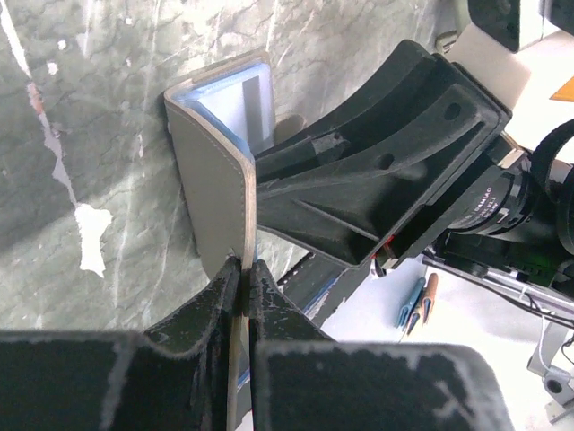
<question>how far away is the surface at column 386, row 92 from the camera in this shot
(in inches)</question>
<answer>7.7 inches.</answer>
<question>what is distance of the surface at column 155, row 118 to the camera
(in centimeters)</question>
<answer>17.3 centimeters.</answer>
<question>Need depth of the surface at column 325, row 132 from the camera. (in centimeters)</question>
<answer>20.2 centimeters.</answer>
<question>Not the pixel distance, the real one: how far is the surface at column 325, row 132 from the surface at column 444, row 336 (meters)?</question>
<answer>0.898 meters.</answer>
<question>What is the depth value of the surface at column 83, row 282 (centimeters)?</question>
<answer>16.9 centimeters.</answer>
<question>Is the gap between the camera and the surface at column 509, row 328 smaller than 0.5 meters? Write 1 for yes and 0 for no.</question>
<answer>0</answer>
